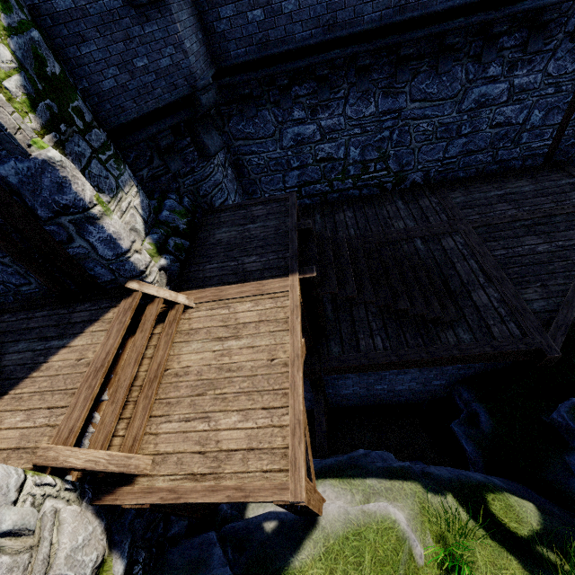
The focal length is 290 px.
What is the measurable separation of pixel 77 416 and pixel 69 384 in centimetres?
61

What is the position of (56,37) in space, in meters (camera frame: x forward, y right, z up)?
(4.13, -3.33, 3.60)

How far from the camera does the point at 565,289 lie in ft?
20.0

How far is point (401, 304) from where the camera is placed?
5.65m

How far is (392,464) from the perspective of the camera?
17.7 feet

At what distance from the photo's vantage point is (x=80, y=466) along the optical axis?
124 inches

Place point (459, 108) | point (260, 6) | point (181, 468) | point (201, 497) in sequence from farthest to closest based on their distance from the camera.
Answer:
point (459, 108), point (260, 6), point (181, 468), point (201, 497)

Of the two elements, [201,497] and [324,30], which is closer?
[201,497]

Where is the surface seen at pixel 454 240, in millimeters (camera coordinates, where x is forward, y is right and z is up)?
(7668, 4445, 1258)

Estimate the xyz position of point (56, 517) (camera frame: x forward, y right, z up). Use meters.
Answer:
(2.94, -2.36, -2.35)

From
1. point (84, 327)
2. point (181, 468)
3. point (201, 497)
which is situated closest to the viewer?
point (201, 497)

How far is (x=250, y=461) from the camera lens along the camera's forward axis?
10.7ft

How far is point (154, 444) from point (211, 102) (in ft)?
20.5

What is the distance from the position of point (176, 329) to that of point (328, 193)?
7.19 metres

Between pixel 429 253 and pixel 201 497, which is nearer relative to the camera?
pixel 201 497

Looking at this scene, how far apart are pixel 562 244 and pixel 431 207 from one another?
322 centimetres

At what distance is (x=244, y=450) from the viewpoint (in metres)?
3.34

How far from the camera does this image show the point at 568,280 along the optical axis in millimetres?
6219

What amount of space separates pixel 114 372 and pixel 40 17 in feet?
16.7

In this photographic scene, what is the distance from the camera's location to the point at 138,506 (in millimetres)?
3215

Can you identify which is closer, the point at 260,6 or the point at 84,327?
the point at 84,327

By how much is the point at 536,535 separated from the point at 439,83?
9.51 meters

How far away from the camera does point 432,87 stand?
7.56 metres
